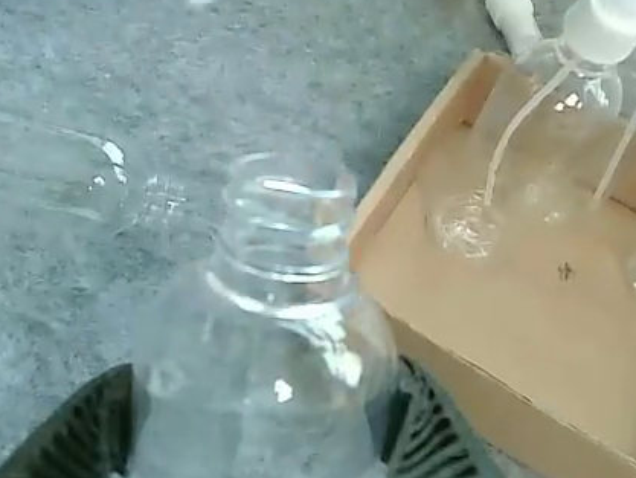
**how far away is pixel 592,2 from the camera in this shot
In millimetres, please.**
approx. 206 mm

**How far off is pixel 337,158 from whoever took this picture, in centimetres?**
approx. 31.9 cm

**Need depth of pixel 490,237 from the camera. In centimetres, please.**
approx. 30.7 cm

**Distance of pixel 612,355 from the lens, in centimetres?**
approx. 28.3 cm

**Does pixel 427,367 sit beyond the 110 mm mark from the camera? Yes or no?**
yes

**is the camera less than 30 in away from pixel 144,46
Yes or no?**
yes

